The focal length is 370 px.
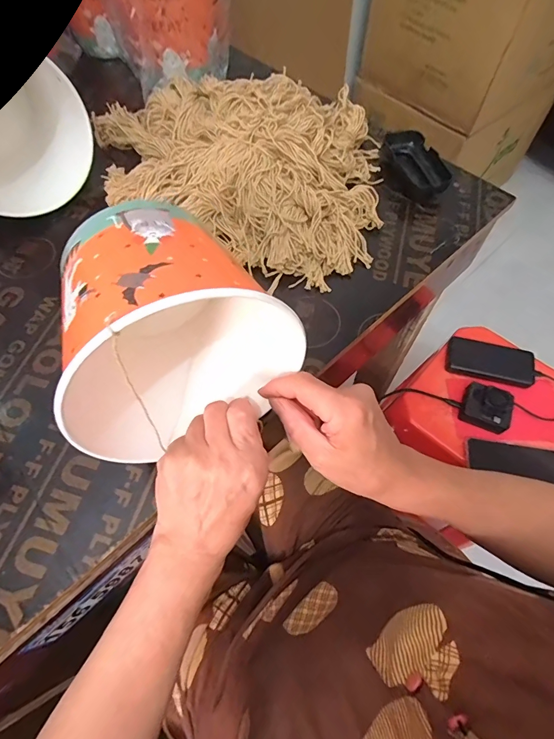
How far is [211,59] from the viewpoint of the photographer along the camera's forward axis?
21.97 inches

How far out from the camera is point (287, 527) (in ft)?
1.767

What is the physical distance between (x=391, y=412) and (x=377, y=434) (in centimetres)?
50.6

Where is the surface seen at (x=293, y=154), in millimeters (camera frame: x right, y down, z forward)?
(18, -240, 416)

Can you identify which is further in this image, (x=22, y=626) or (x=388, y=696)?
(x=22, y=626)

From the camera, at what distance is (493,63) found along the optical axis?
3.435ft

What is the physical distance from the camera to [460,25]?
0.953 metres

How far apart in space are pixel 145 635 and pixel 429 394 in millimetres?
622

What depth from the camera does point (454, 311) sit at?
5.394ft

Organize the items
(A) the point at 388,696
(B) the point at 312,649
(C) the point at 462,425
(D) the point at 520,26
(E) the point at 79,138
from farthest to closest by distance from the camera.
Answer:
(D) the point at 520,26, (C) the point at 462,425, (E) the point at 79,138, (B) the point at 312,649, (A) the point at 388,696

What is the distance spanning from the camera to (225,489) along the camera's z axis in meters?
0.251

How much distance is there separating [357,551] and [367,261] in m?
0.324

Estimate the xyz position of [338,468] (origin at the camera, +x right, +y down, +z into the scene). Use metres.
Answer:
(0.045, 0.073, 0.272)

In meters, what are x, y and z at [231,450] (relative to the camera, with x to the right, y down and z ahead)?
(-0.031, 0.055, 0.254)

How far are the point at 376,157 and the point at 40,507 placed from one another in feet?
1.790

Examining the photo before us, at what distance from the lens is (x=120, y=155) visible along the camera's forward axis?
519mm

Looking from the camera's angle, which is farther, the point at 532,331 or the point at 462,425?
the point at 532,331

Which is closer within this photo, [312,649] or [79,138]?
[312,649]

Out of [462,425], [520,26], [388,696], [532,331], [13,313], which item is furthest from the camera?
[532,331]

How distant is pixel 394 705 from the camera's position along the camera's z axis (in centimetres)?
21.6

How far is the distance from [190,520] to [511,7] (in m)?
1.355

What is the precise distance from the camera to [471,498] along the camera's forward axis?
0.969ft

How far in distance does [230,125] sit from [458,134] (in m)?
1.057
